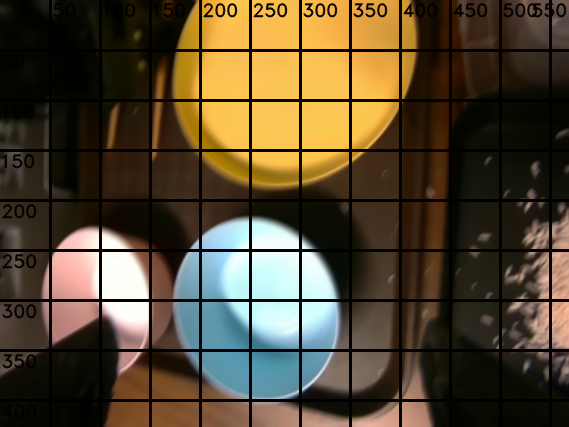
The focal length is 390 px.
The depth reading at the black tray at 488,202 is 25.2 cm.
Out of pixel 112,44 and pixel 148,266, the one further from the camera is pixel 148,266.
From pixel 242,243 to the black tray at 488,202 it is 17.0 cm.
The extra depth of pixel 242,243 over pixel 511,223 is 4.4 cm.
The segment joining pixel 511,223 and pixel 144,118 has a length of 30.3 cm.
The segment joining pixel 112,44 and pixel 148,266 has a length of 16.2 cm.
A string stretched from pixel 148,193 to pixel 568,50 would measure 32.1 cm.
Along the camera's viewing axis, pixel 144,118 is 34.5 cm out.
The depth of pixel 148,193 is 34.2 cm.
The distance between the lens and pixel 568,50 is 23.5 cm.
